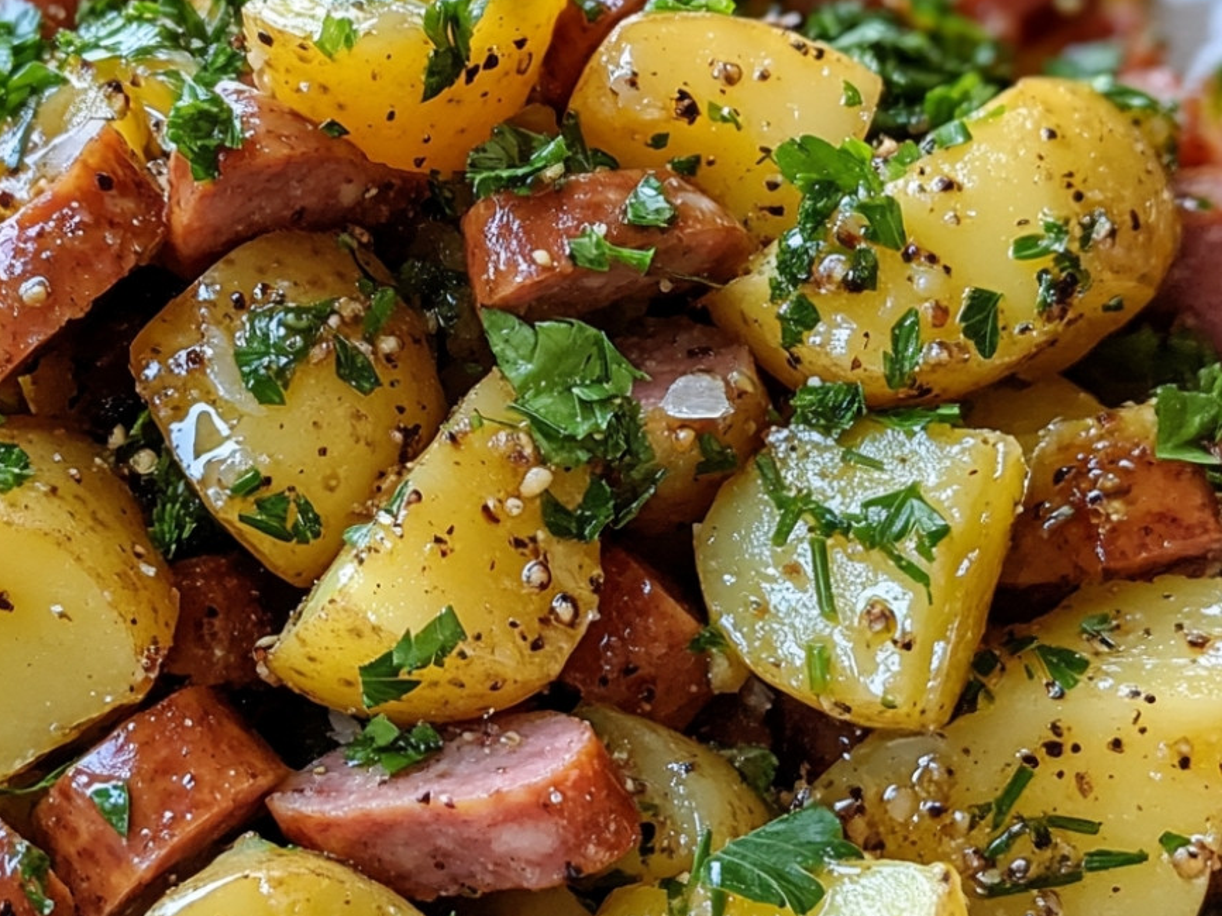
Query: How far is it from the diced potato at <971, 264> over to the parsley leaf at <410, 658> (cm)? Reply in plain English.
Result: Around 6.9 centimetres.
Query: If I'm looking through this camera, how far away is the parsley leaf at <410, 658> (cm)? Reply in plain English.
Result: Somewhere near 21.6 centimetres.
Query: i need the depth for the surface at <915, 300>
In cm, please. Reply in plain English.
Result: It's about 22.8 centimetres away.
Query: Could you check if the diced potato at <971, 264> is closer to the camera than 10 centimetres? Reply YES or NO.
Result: NO
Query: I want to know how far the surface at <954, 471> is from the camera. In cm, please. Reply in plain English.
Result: Depth: 22.0 centimetres.
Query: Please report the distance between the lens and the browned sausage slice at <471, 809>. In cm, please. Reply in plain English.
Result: 21.1 centimetres.
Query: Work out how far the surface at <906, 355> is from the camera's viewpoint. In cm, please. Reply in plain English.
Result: The camera is 22.6 centimetres from the surface at <906, 355>.
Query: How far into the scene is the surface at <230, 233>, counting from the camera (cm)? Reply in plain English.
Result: Looks like 23.1 centimetres.
